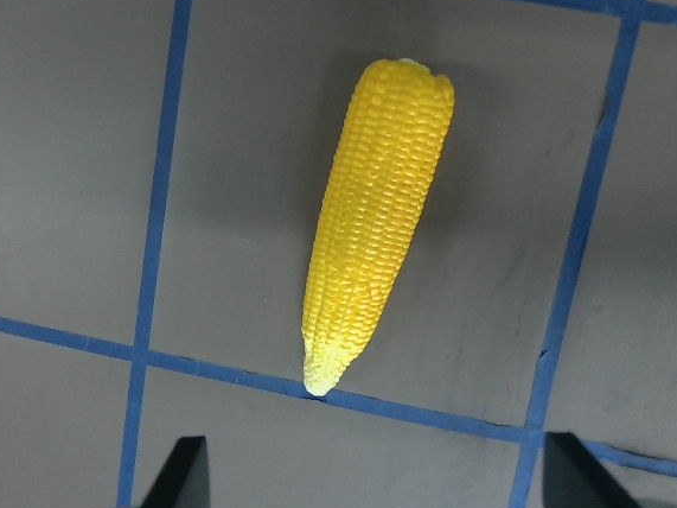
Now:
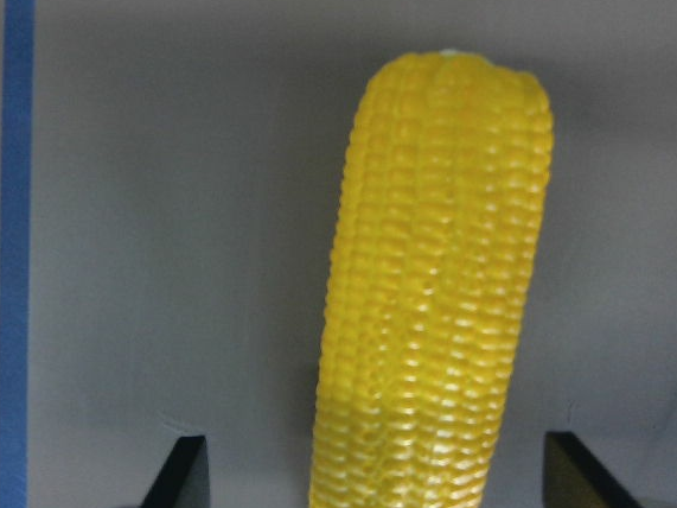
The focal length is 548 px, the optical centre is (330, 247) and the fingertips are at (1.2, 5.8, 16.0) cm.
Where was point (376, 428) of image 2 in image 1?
[341, 238]
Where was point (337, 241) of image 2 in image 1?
[337, 150]
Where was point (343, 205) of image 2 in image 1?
[342, 132]
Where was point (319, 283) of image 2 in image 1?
[326, 172]
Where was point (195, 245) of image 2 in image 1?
[264, 145]
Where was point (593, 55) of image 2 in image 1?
[498, 66]
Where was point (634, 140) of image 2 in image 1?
[514, 118]
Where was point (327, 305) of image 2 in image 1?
[328, 182]
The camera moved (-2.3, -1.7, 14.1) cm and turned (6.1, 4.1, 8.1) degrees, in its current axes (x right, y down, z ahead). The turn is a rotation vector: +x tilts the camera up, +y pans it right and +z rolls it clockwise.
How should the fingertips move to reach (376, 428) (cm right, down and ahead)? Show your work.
In image 1: (341, 238)
Lens distortion: small
Without the rotation = (341, 238) rotated by (-6.1, -4.1, -8.1) degrees = (305, 298)
Disparity in y = 298 - 428 = -130 px
Pixels from centre = 298 - 247 = 51 px
Depth = (focal length * move down - pixels from centre * move ahead) / disparity = (548 * (-1.7) - 51 * 14.1) / (-130) = (-931.6 - 719.1) / (-130) = -1650.7 / (-130) = 12.7 cm
Right of the camera = (x - centre x) * depth / focal length = (376 - 330) * 12.7 / 548 = 1.1 cm
Down from the camera = (y - centre y) * depth / focal length = (428 - 247) * 12.7 / 548 = 4.2 cm
From the fingertips = (right, down, depth) - fingertips = (1.1, 4.2, 12.7) - (1.2, 5.8, 16.0) = (-0.1, -1.6, -3.3) cm
Between the fingers? no
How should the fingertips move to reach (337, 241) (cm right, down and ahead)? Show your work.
In image 1: (337, 150)
Lens distortion: small
Without the rotation = (337, 150) rotated by (-6.1, -4.1, -8.1) degrees = (288, 212)
Disparity in x = 288 - 337 = -49 px
Pixels from centre = 288 - 330 = -42 px
Depth = (focal length * move right - pixels from centre * move ahead) / disparity = (548 * (-2.3) - (-42) * 14.1) / (-49) = (-1260.4 - (-592.2)) / (-49) = -668.2 / (-49) = 13.6 cm
Right of the camera = (x - centre x) * depth / focal length = (337 - 330) * 13.6 / 548 = 0.2 cm
Down from the camera = (y - centre y) * depth / focal length = (241 - 247) * 13.6 / 548 = -0.1 cm
From the fingertips = (right, down, depth) - fingertips = (0.2, -0.1, 13.6) - (1.2, 5.8, 16.0) = (-1.0, -5.9, -2.4) cm
Between the fingers? no
